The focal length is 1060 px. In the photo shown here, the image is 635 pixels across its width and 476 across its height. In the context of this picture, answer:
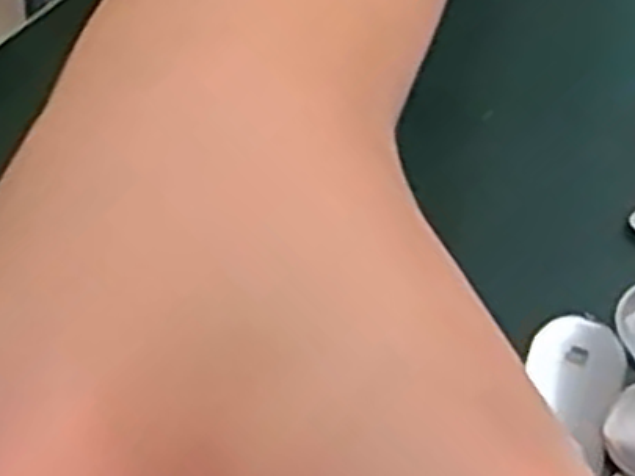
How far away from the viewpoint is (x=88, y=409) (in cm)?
10.2

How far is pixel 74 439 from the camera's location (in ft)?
0.331

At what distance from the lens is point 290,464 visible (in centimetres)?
9.6

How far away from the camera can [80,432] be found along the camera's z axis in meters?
0.101

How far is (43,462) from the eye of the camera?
10.0 centimetres

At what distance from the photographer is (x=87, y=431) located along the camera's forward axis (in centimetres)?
10.1
